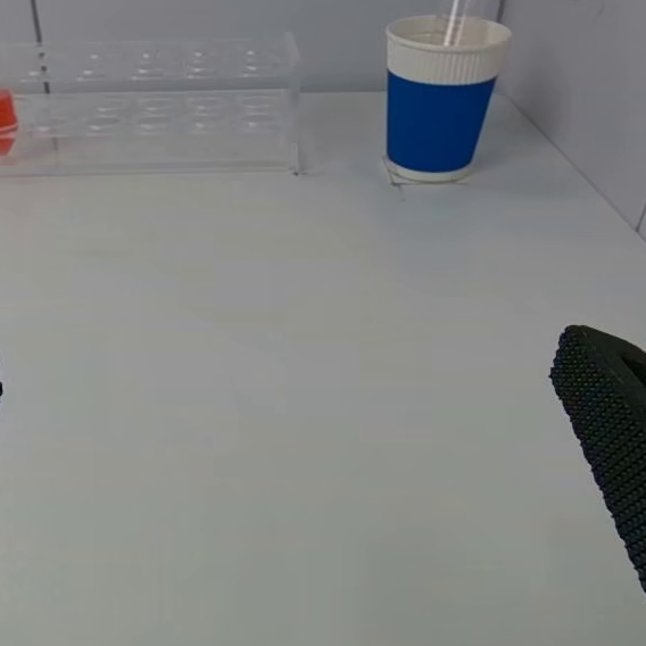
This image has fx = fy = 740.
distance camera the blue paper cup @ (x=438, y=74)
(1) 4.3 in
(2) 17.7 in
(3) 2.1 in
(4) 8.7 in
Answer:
2
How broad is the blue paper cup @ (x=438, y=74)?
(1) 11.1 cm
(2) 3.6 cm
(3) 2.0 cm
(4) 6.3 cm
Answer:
4
